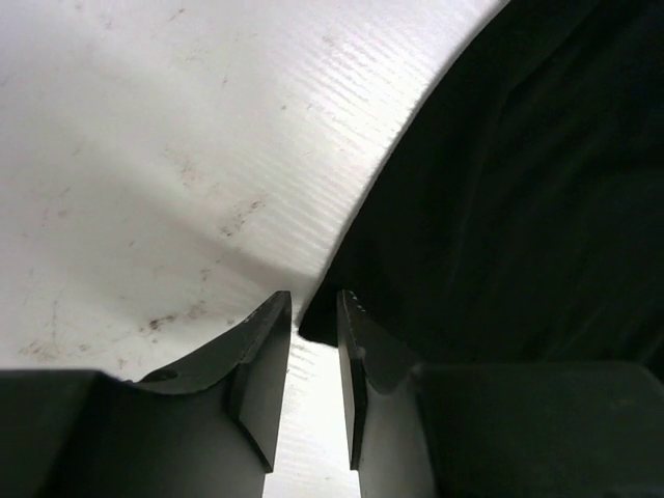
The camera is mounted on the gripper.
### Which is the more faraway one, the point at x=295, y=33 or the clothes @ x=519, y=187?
The clothes @ x=519, y=187.

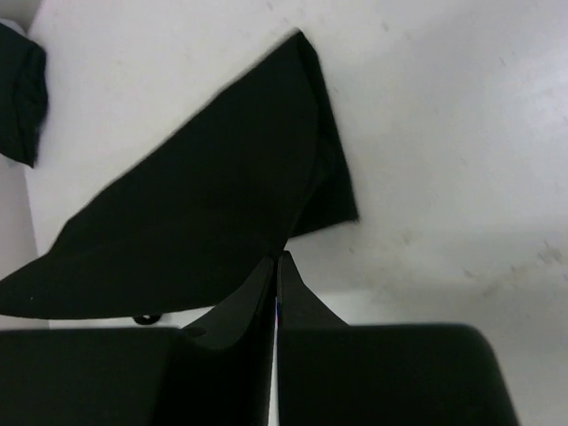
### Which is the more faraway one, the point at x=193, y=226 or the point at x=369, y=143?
The point at x=193, y=226.

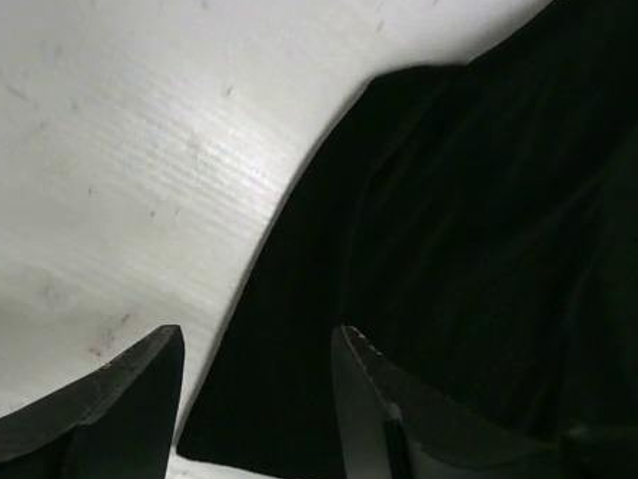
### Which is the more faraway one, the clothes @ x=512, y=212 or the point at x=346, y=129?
The clothes @ x=512, y=212.

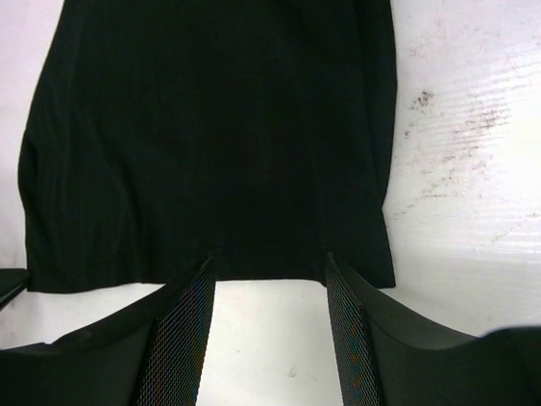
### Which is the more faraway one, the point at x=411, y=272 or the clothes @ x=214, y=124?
The clothes @ x=214, y=124.

